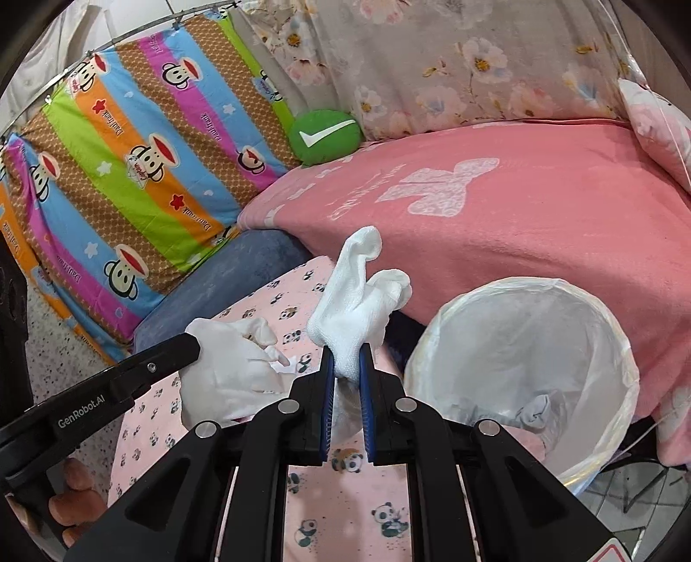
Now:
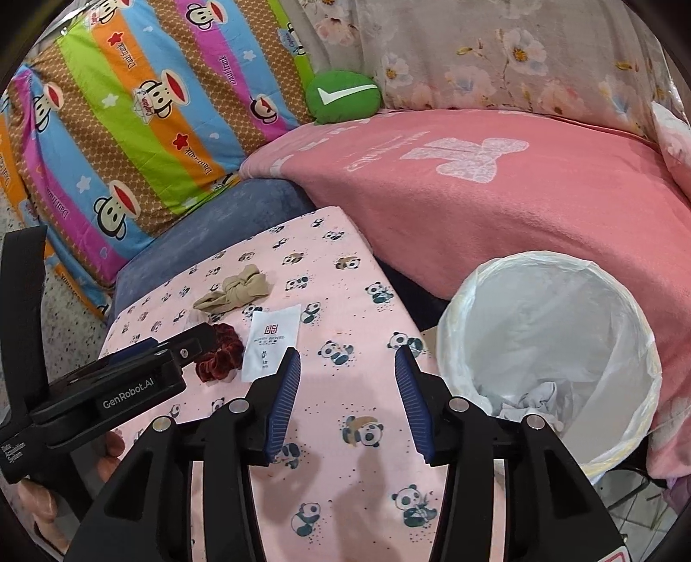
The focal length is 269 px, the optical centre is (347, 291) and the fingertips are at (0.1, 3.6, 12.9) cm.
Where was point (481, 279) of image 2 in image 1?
[446, 317]
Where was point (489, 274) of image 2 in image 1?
[455, 311]
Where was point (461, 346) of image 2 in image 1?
[426, 382]
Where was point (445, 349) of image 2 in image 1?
[411, 387]
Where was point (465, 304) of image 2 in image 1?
[430, 345]
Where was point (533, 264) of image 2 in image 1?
[499, 292]
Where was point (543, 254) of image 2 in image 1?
[509, 281]
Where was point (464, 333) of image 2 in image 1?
[431, 370]
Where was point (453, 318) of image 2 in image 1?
[418, 359]
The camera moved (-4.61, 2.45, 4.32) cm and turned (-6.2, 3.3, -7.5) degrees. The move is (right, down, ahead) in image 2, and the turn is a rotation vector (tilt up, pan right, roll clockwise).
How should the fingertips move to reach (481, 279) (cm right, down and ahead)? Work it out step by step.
Same point in image 1: (446, 317)
Lens distortion: too large to triangulate
Depth by eye ≈ 25.0 cm
Right of the camera ≈ 13.7 cm
Down from the camera ≈ -1.2 cm
From the fingertips = (right, down, depth) - fingertips = (13.7, -1.2, 25.0) - (0.1, 3.6, 12.9) = (13.6, -4.8, 12.1) cm
Would the fingertips close on that exact spot? no
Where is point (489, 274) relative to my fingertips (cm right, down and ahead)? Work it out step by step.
Same point in image 1: (455, 311)
Lens distortion: too large to triangulate
Depth by eye ≈ 25.7 cm
Right of the camera ≈ 15.2 cm
Down from the camera ≈ -1.8 cm
From the fingertips = (right, down, depth) - fingertips = (15.2, -1.8, 25.7) - (0.1, 3.6, 12.9) = (15.1, -5.4, 12.8) cm
Would the fingertips close on that exact spot? no
